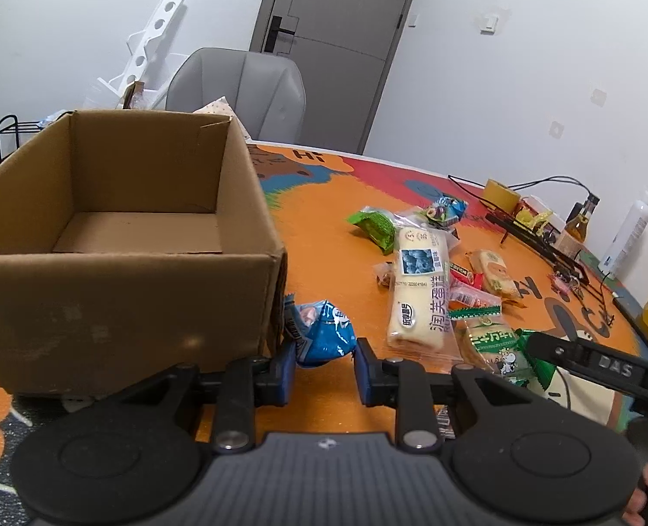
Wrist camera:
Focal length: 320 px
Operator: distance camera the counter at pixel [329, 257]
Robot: About 302 millimeters
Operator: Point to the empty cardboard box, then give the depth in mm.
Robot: [126, 239], 231 millimeters
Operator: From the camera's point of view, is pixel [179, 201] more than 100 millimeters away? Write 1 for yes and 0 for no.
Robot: 1
